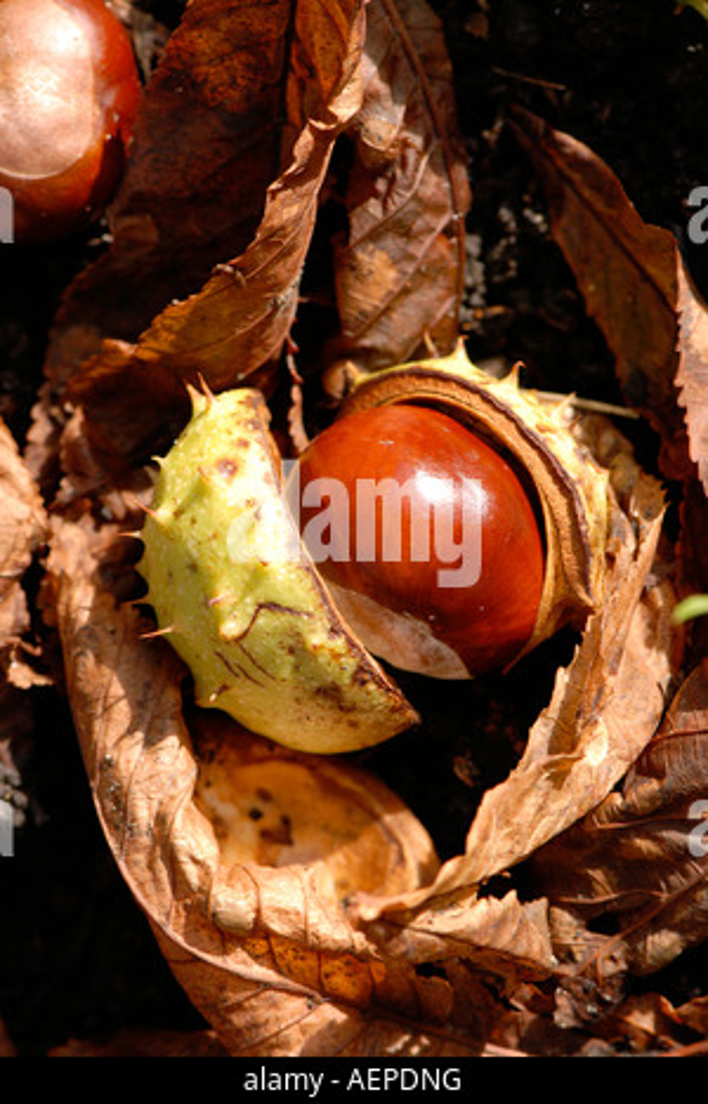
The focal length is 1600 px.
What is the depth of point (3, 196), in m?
0.211
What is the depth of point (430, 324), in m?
0.218
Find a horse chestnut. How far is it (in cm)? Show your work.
Position in the image: (423, 539)
Edge pixels: (345, 418), (503, 666)
Apparent size = sqrt((503 - 345)^2 + (666 - 418)^2) = 294 px
Real size ≈ 3.5 cm
Depth = focal length * real size / apparent size = 1600 * 3.5 / 294 = 19.0 cm
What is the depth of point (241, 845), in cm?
20.8
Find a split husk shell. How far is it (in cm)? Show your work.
Position in the image: (282, 590)
Edge pixels: (159, 628), (588, 454)
Apparent size = sqrt((588 - 159)^2 + (628 - 454)^2) = 463 px
Real size ≈ 5.6 cm
Depth = focal length * real size / apparent size = 1600 * 5.6 / 463 = 19.4 cm
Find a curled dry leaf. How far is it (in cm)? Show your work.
Position in the image: (241, 843)
Edge pixels: (53, 536), (388, 1050)
Apparent size = sqrt((388 - 53)^2 + (1050 - 536)^2) = 614 px
Real size ≈ 7.7 cm
Depth = focal length * real size / apparent size = 1600 * 7.7 / 614 = 20.1 cm
